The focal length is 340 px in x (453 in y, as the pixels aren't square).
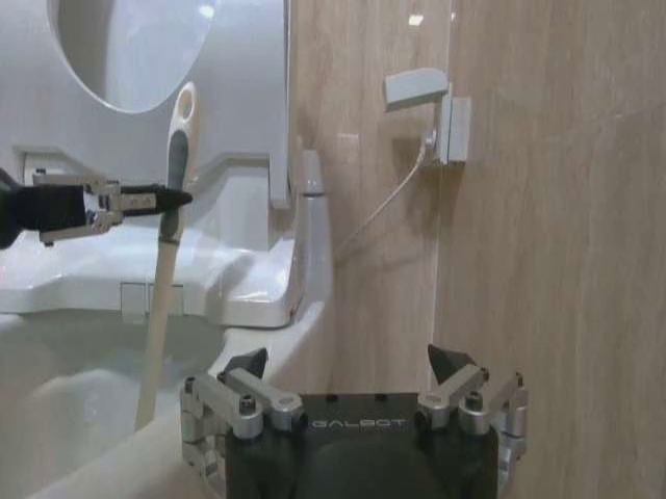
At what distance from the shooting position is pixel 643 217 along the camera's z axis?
249mm

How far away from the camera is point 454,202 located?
0.673 m

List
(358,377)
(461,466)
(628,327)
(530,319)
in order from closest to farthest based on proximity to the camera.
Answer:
1. (461,466)
2. (628,327)
3. (530,319)
4. (358,377)

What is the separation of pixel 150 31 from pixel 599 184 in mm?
555

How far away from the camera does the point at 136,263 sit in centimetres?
42.3

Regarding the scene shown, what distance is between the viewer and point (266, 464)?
0.358ft

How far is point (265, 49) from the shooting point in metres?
0.381

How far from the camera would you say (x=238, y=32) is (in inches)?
14.97

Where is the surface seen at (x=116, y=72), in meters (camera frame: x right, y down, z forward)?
(-0.302, -0.194, 0.461)

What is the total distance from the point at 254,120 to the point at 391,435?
0.344 m

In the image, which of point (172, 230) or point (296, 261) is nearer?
point (172, 230)

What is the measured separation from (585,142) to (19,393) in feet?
2.261

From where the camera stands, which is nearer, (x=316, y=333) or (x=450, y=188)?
(x=316, y=333)

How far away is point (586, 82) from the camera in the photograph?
0.314 m

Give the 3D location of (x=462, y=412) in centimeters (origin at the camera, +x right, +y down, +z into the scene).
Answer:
(4.9, 4.4, 12.5)

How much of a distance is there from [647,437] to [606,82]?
22.0 centimetres

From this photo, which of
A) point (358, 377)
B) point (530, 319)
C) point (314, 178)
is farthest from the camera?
point (358, 377)

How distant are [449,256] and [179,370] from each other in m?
0.524

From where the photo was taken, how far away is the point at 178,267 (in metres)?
0.420

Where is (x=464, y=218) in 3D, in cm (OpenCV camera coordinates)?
(24.2, -5.4, 61.6)

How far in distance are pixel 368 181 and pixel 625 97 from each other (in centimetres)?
51.6

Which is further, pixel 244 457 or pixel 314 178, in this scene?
pixel 314 178

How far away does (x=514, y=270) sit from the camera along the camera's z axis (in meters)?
0.434
